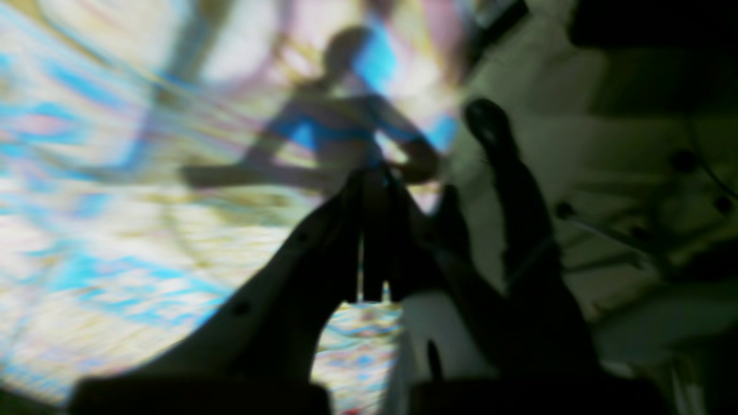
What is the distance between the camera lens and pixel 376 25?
84mm

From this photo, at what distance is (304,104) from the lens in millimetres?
99

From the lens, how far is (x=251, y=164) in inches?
4.65

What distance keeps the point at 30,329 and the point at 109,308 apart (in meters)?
0.122

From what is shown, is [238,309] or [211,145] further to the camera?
[211,145]

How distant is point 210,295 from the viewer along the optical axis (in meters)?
0.206

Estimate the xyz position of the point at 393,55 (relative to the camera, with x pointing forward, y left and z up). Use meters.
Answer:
(0.090, -0.005, 0.045)

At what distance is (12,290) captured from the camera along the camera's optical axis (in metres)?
0.208

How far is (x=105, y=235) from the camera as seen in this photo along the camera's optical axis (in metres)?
0.155

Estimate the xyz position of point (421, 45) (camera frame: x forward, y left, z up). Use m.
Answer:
(0.088, -0.013, 0.047)

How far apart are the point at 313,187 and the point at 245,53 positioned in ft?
0.169

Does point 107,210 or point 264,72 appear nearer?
point 264,72

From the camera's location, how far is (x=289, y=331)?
2.71 inches

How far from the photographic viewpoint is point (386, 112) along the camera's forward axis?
0.102 meters

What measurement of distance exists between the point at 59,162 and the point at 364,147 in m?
0.117

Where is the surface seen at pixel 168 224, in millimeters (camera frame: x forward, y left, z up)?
(147, 98, -6)

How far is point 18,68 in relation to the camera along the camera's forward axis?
3.50 inches

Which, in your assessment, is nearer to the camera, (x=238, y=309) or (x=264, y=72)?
(x=238, y=309)

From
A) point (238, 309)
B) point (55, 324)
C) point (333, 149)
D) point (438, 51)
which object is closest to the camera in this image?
point (238, 309)

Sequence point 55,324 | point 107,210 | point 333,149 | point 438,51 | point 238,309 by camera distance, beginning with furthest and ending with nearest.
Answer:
point 55,324
point 107,210
point 333,149
point 438,51
point 238,309

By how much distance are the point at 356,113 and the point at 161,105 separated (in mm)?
62

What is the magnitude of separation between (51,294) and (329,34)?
0.268 metres

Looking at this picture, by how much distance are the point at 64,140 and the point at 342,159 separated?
0.099m
